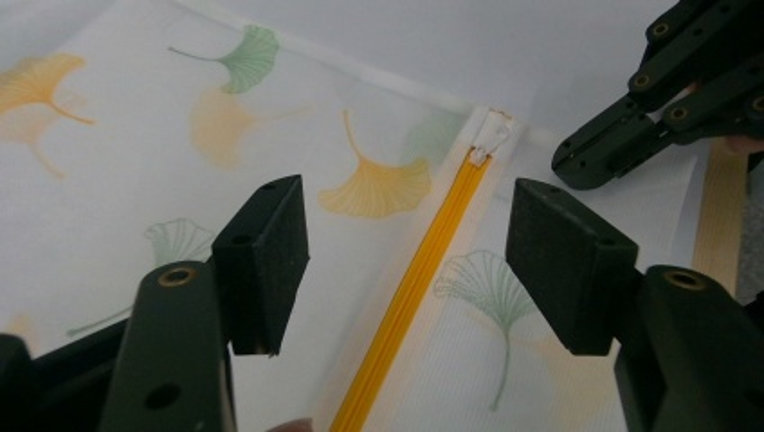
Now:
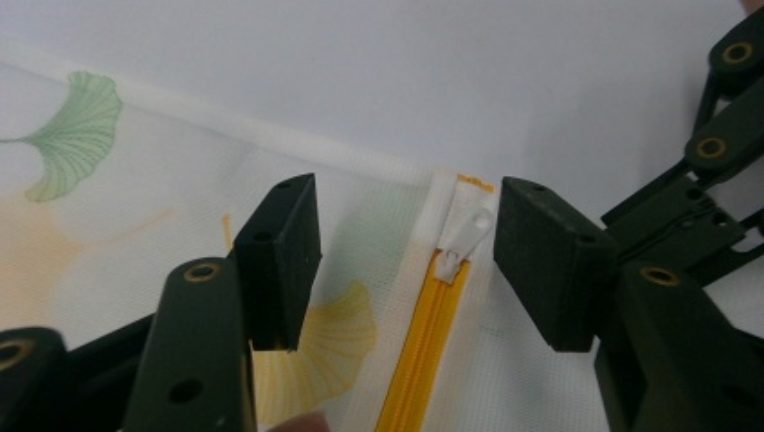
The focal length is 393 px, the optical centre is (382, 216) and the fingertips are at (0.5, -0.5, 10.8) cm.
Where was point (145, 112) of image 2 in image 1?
[293, 52]
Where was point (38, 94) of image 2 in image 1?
[224, 35]
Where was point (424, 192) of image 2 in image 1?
[466, 118]
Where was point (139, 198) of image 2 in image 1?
[289, 99]
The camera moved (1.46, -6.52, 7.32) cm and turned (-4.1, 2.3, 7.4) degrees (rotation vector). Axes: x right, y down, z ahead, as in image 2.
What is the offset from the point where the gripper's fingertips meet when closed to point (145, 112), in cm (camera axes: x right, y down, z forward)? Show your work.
In image 1: (293, 52)
Lens distortion: small
Corrected for the turn = (293, 52) rotated by (4.1, -2.3, -7.4) degrees = (250, 31)
Shift in x = 250 - 145 = 105 px
Pixels from centre = 250 - 382 = -132 px
Depth = (focal length * move right - pixels from centre * move ahead) / shift = (393 * 1.46 - (-132) * 7.32) / 105 = (573.78 - (-966.24)) / 105 = 1540.02 / 105 = 14.7 cm
Right of the camera = (x - centre x) * depth / focal length = (145 - 382) * 14.7 / 393 = -8.9 cm
Down from the camera = (y - centre y) * depth / focal length = (112 - 216) * 14.7 / 393 = -3.9 cm
Offset = (right, down, depth) - fingertips = (-8.9, -3.9, 14.7) - (0.5, -0.5, 10.8) = (-9.4, -3.4, 3.9) cm
Is that point where the fingertips would close? no
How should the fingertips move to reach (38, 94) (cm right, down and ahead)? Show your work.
In image 1: (224, 35)
Lens distortion: small
Corrected for the turn = (224, 35) rotated by (4.1, -2.3, -7.4) degrees = (174, 20)
Shift in x = 174 - 38 = 136 px
Pixels from centre = 174 - 382 = -208 px
Depth = (focal length * move right - pixels from centre * move ahead) / shift = (393 * 1.46 - (-208) * 7.32) / 136 = (573.78 - (-1522.56)) / 136 = 2096.34 / 136 = 15.4 cm
Right of the camera = (x - centre x) * depth / focal length = (38 - 382) * 15.4 / 393 = -13.5 cm
Down from the camera = (y - centre y) * depth / focal length = (94 - 216) * 15.4 / 393 = -4.8 cm
Offset = (right, down, depth) - fingertips = (-13.5, -4.8, 15.4) - (0.5, -0.5, 10.8) = (-14.0, -4.3, 4.6) cm
Is that point where the fingertips would close? no
